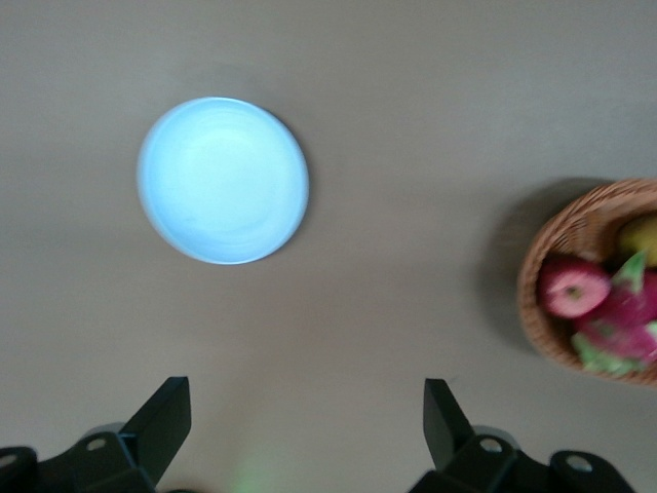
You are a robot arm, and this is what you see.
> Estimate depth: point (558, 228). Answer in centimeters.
44.1 cm
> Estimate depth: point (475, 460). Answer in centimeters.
9.8 cm
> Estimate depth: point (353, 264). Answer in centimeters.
52.7 cm
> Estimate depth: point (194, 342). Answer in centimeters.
56.4 cm
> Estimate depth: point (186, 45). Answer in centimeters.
46.0 cm
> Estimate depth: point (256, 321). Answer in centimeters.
55.3 cm
